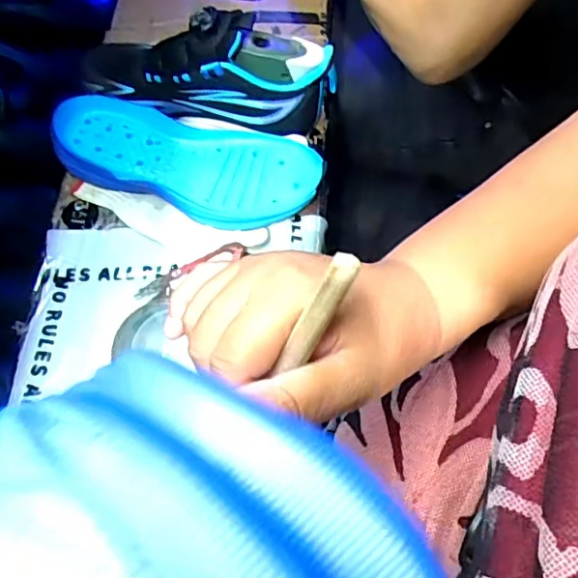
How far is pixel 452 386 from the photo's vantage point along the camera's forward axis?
0.967 feet

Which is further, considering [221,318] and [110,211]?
[110,211]

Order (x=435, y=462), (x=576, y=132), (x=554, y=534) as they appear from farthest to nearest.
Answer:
(x=576, y=132), (x=435, y=462), (x=554, y=534)

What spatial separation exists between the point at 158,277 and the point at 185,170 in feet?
0.34

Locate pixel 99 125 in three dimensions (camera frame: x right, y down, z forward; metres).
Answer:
(-0.177, -0.153, 0.537)

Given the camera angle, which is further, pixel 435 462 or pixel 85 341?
pixel 85 341

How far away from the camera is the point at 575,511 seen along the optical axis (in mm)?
171

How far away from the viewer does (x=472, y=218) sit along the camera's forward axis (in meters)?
0.30

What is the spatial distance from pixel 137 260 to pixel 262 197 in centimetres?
12.7

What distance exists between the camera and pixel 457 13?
18.69 inches

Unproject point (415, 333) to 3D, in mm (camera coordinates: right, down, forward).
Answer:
(54, 19, 248)

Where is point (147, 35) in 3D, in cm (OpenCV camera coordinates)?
(-15.7, -28.1, 63.8)

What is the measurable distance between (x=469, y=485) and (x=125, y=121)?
1.447ft

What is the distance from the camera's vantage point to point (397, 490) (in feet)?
0.95

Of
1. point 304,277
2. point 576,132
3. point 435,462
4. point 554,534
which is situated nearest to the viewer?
point 554,534

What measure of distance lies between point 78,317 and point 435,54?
1.285 feet

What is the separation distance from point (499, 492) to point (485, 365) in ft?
0.34

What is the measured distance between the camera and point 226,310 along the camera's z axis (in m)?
0.24

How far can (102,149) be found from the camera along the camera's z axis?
1.751 feet

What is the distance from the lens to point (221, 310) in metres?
0.24

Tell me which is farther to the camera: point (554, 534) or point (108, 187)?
point (108, 187)

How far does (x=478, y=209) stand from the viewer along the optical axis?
29.9 cm

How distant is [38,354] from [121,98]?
25.4cm
